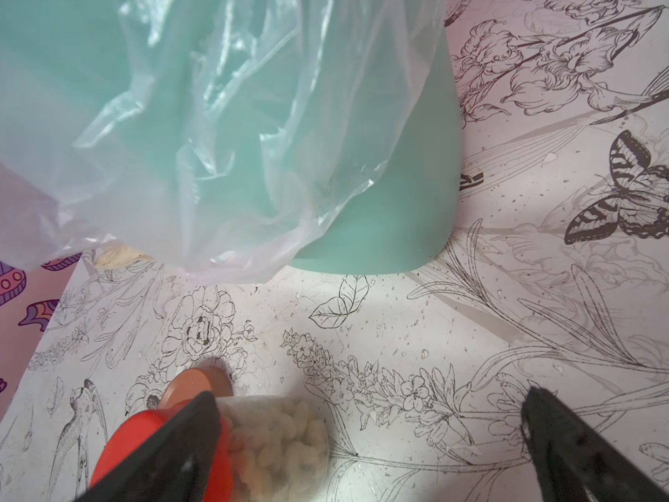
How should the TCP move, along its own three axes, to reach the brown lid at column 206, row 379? Left 156 mm, then down 160 mm, then forward 142 mm.
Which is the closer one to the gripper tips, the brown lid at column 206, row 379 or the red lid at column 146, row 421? The red lid.
